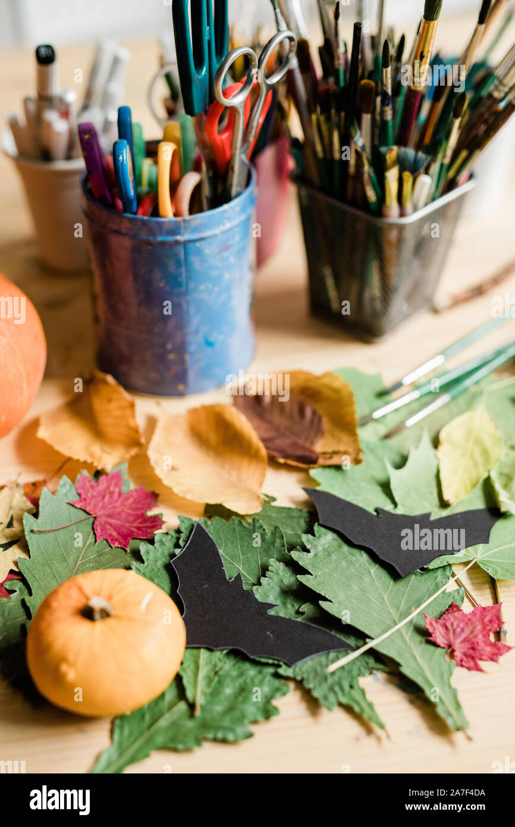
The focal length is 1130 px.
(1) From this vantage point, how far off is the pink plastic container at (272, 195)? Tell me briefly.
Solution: Looking through the camera, the pink plastic container at (272, 195) is about 80.1 cm away.
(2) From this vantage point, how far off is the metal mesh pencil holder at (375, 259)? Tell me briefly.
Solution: Looking through the camera, the metal mesh pencil holder at (375, 259) is about 72.2 cm away.
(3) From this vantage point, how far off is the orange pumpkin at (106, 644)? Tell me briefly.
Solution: Looking through the camera, the orange pumpkin at (106, 644) is about 52.5 cm away.
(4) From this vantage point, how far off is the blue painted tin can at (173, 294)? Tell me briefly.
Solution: Looking through the camera, the blue painted tin can at (173, 294) is about 67.6 cm away.
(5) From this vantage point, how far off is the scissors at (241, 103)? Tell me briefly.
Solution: Looking through the camera, the scissors at (241, 103) is about 62.6 cm away.
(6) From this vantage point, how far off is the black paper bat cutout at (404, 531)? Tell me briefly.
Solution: Looking through the camera, the black paper bat cutout at (404, 531) is about 62.3 cm away.
